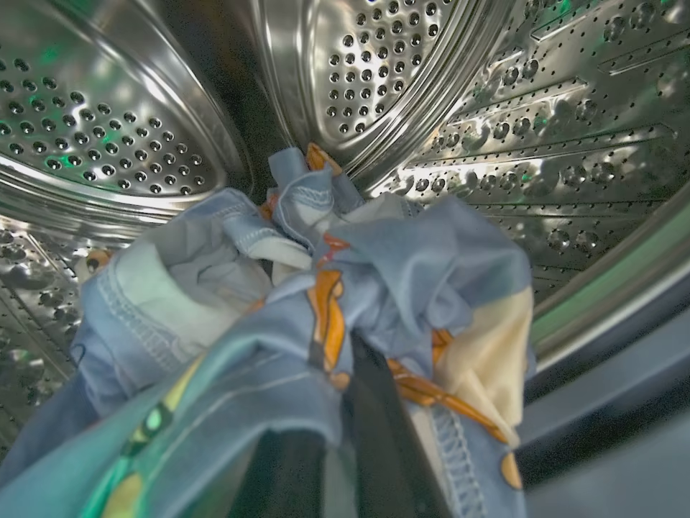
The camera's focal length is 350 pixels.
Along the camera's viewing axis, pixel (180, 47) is 27.6 centimeters out.
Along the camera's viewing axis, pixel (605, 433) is 11.2 centimeters out.
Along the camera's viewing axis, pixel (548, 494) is 11.4 centimeters out.
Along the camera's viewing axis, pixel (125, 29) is 26.1 centimeters out.
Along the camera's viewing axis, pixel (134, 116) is 31.1 centimeters out.
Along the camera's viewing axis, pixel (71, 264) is 30.5 centimeters out.
